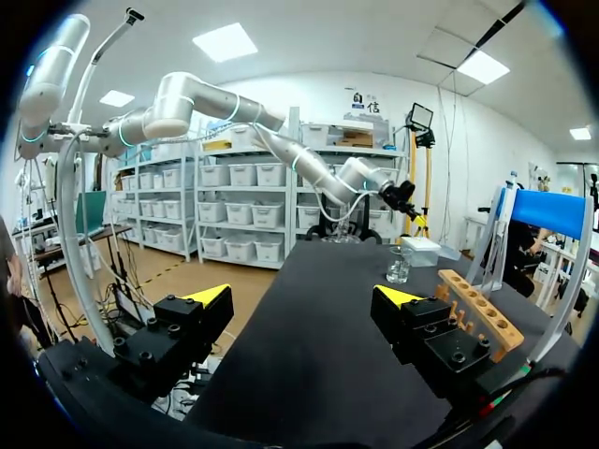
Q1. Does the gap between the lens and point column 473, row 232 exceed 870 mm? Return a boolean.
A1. true

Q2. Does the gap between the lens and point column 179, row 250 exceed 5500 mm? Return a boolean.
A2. false

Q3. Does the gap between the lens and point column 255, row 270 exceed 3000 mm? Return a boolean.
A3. false

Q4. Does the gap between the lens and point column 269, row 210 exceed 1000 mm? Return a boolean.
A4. true

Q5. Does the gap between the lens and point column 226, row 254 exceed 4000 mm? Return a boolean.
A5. false

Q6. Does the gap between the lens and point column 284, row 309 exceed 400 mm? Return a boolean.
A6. false

